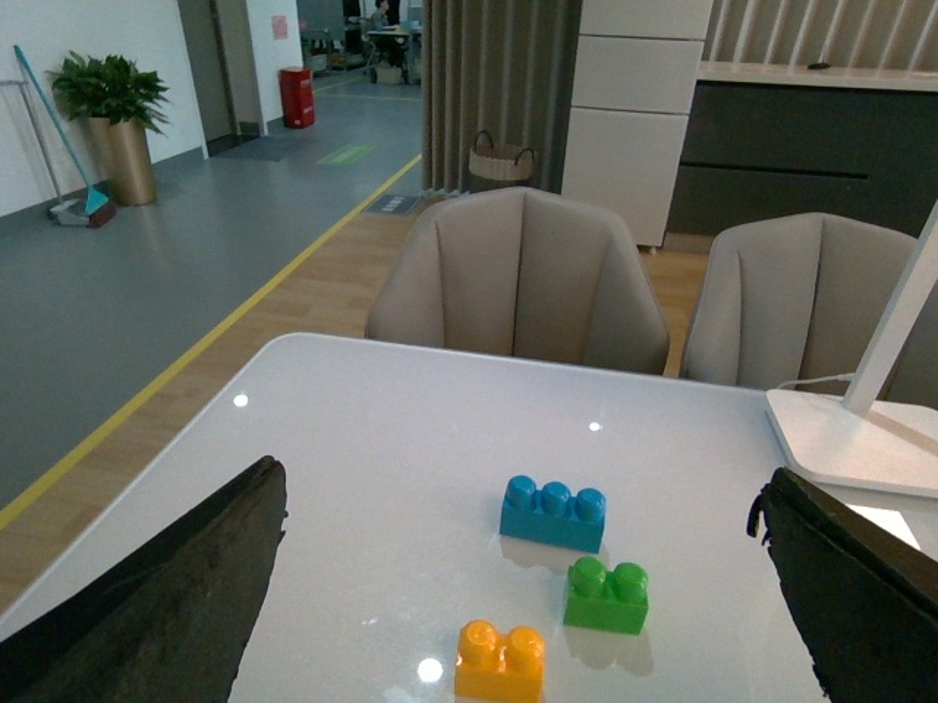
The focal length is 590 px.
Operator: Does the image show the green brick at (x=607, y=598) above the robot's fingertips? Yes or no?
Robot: no
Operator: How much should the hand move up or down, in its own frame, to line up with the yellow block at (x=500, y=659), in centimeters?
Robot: 30.9 down
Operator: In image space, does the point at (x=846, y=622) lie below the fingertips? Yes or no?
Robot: yes
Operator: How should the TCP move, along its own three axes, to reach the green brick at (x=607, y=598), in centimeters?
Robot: 10.0 right, 31.7 down, 22.0 forward
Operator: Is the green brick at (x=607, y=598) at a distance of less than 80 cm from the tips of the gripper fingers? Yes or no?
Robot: yes
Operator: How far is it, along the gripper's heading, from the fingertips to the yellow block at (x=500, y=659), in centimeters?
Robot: 16.5
